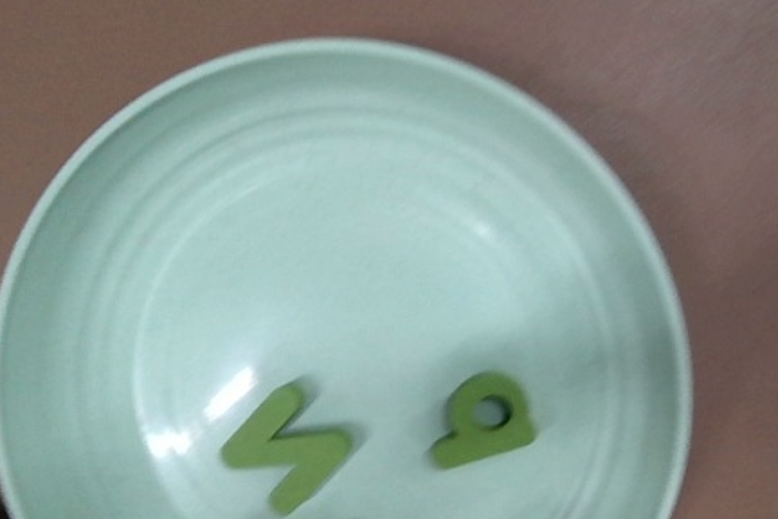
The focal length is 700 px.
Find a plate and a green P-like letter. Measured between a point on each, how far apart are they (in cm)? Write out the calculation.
Plate: at (317, 236), depth ≈ 21.4 cm
Green P-like letter: at (488, 420), depth ≈ 21.3 cm
Offset across the image ≈ 7.7 cm
Depth offset = 21.4 − 21.3 = 0.1 cm
Straight-line distance = √(offset across the image² + depth offset²) = √(7.7² + 0.1²) = 7.7 cm
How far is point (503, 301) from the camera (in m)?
0.212
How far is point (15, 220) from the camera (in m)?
0.222
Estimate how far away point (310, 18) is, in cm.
21.6
